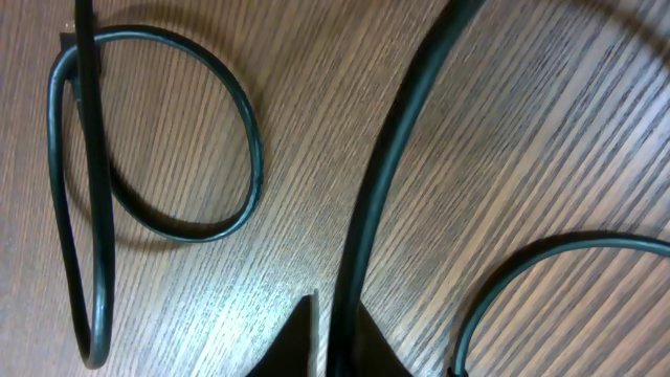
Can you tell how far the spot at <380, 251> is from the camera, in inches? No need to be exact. Its depth is about 6 inches.
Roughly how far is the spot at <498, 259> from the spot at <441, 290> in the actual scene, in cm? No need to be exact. It's about 3 centimeters.
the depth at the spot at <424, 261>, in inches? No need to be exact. 6 inches or so.
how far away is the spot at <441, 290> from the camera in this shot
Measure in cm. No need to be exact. About 15 centimeters from the camera.
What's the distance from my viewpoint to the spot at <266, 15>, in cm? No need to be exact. Roughly 14 centimeters.
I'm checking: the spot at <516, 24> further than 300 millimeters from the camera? no
